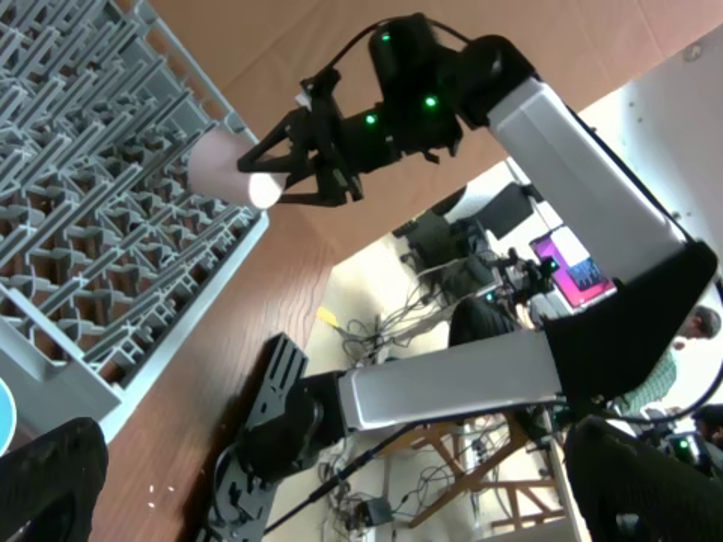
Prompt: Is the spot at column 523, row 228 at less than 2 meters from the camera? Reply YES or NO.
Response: NO.

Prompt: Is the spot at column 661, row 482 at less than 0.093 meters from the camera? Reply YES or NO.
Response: YES.

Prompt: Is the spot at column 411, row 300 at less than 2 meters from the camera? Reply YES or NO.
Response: NO.

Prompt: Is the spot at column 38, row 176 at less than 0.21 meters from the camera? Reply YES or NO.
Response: NO.

